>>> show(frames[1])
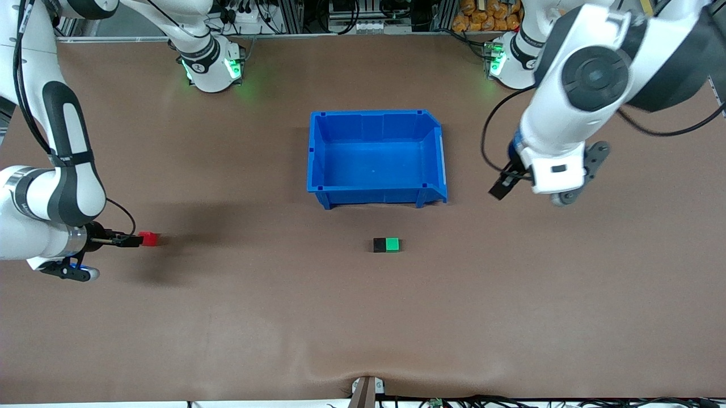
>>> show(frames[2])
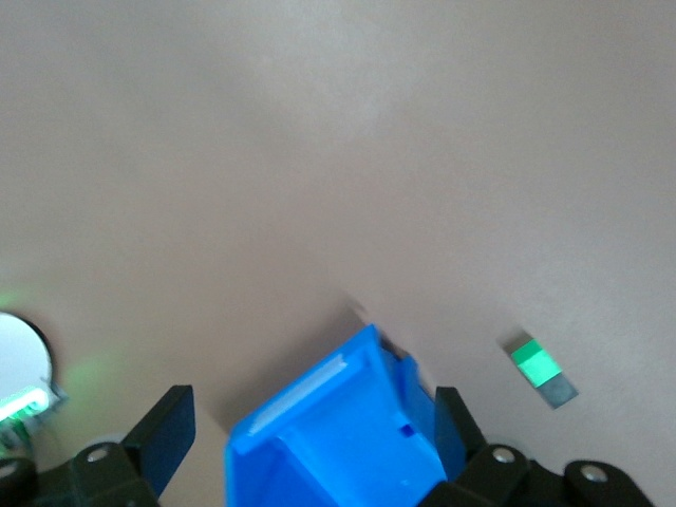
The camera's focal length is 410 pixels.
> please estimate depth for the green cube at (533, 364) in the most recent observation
Depth: 50.2 cm.
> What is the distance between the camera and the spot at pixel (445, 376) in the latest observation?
It's 52.8 cm away.
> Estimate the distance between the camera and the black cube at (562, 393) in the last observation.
Estimated at 50.3 cm.
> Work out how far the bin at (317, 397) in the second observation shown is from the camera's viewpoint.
That's 48.4 cm.
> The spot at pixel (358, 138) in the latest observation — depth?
Estimated at 49.5 cm.
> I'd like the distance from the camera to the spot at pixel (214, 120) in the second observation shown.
Looks like 52.3 cm.
